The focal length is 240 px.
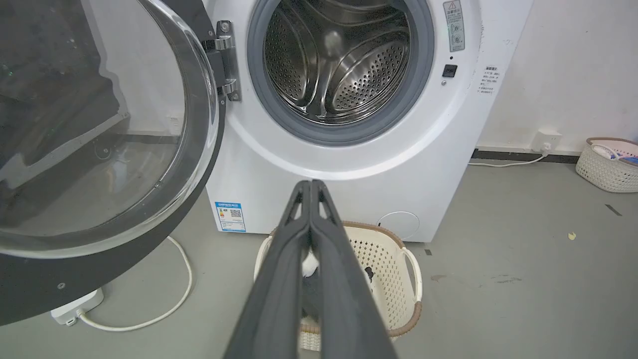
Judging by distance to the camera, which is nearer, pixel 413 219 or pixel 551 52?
pixel 413 219

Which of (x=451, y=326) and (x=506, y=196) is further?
(x=506, y=196)

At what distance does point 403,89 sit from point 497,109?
773mm

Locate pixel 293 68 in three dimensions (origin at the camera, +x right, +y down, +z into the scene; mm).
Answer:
(-84, -366, 740)

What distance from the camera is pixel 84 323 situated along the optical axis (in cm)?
49.6

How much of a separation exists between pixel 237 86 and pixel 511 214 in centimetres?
96.7

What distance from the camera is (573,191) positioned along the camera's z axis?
3.167 feet

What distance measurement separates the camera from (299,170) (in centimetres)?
55.9

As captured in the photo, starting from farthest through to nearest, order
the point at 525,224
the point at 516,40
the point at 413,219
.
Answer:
the point at 525,224, the point at 413,219, the point at 516,40

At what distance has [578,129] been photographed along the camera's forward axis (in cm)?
103.4

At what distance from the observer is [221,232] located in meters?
0.71

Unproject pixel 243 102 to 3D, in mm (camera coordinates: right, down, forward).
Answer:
(-155, -173, 488)

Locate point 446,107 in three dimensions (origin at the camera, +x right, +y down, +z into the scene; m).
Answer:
(0.253, -0.161, 0.484)

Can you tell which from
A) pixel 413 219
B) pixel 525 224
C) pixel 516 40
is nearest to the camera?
pixel 516 40

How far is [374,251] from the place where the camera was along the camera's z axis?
0.58m

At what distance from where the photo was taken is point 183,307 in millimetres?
539

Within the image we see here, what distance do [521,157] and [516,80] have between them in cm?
38.3

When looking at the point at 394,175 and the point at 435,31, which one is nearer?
the point at 435,31

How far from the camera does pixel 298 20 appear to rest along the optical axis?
63.4 cm

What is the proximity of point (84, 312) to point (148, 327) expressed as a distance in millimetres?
157

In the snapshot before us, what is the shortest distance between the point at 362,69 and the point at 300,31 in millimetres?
210

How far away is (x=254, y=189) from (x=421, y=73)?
0.43 metres

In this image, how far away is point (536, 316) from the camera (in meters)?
0.56
